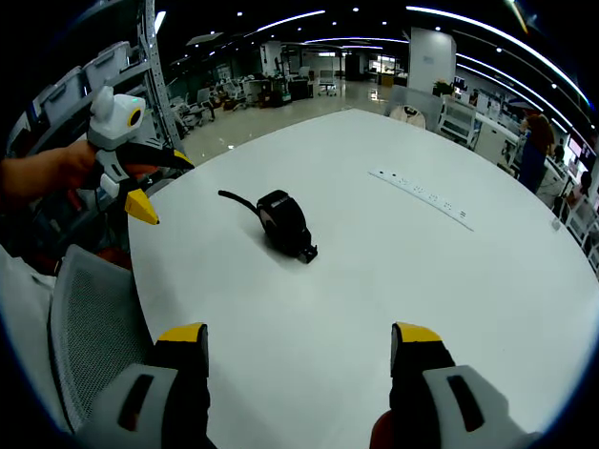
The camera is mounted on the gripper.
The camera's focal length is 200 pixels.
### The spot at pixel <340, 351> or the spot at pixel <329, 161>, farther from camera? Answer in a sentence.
Checking the spot at pixel <340, 351> against the spot at pixel <329, 161>, the farther from the camera turns out to be the spot at pixel <329, 161>.

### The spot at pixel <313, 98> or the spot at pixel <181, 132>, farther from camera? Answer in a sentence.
Checking the spot at pixel <313, 98> against the spot at pixel <181, 132>, the farther from the camera turns out to be the spot at pixel <313, 98>.

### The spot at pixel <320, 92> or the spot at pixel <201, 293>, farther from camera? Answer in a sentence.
Checking the spot at pixel <320, 92> against the spot at pixel <201, 293>, the farther from the camera turns out to be the spot at pixel <320, 92>.

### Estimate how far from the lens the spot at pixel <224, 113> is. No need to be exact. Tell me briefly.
The spot at pixel <224, 113> sits 4.2 meters from the camera.

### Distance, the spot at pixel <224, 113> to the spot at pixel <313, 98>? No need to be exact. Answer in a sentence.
Measured in 3D, the distance from the spot at pixel <224, 113> to the spot at pixel <313, 98> is 2.2 meters.

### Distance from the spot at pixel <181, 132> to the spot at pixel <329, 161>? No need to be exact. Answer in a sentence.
distance from the spot at pixel <329, 161> to the spot at pixel <181, 132> is roughly 4.1 meters

